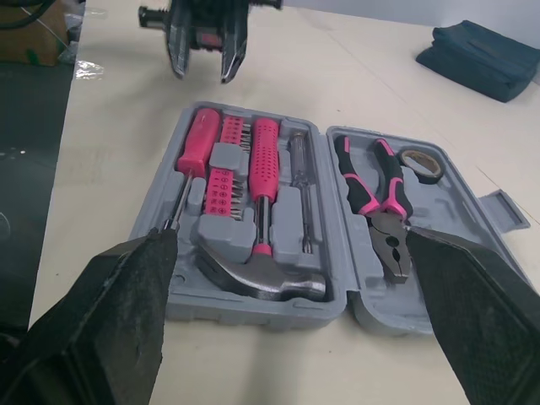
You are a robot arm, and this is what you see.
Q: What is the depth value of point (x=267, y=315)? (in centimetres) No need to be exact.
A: 16 cm.
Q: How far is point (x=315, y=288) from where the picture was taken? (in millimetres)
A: 178 mm.
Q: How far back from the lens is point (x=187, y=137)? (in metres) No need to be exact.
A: 0.25 m.
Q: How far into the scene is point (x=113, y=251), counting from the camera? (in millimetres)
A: 75 mm.
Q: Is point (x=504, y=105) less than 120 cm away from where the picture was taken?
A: Yes.
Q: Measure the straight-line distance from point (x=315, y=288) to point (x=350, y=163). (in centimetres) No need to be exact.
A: 12 cm.
